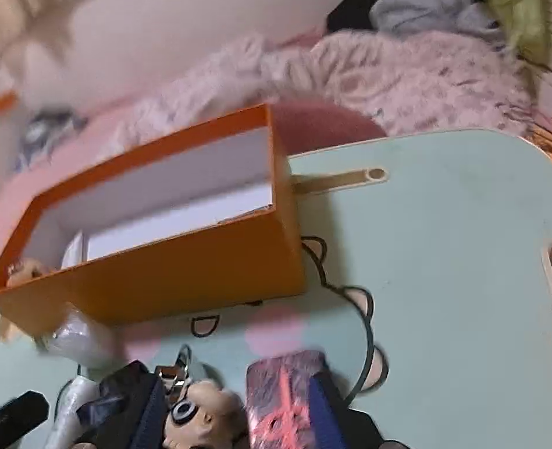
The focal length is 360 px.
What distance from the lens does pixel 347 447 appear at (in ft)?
0.233

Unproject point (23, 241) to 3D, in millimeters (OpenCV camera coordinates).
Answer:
(-223, 4, 265)

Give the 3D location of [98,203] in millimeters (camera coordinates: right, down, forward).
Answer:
(-155, -24, 293)

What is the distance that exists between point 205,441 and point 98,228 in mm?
238

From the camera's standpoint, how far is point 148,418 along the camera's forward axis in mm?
78

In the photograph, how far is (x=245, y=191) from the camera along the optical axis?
0.289 m

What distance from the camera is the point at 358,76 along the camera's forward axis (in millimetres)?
687

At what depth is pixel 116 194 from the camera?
0.948 ft

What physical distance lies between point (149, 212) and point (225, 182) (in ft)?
0.241

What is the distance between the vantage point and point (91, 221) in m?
0.303

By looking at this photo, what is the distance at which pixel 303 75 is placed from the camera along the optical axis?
2.264ft

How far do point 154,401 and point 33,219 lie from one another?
281 mm

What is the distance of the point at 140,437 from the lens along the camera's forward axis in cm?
7.1

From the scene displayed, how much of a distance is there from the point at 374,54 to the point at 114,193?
65.6 cm

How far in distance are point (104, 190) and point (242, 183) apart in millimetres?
119

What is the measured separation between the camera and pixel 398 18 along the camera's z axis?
70.5 centimetres

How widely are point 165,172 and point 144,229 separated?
0.174 ft

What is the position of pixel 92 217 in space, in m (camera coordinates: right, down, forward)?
(-0.166, -0.012, 0.300)
